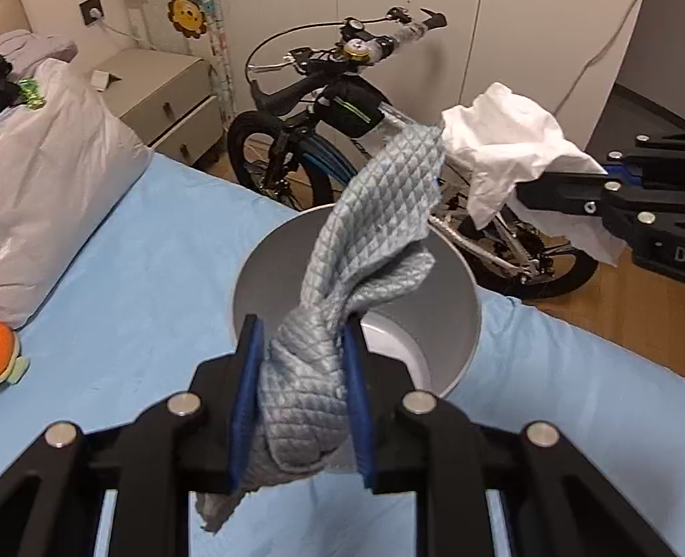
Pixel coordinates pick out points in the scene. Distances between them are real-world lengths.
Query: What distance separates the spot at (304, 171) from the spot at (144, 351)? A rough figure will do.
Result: About 26 inches, straight-line.
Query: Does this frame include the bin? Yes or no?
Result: yes
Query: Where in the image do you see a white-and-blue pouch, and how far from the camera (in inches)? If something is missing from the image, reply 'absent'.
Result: absent
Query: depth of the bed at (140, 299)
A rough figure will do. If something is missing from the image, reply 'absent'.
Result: It's about 25 inches away.
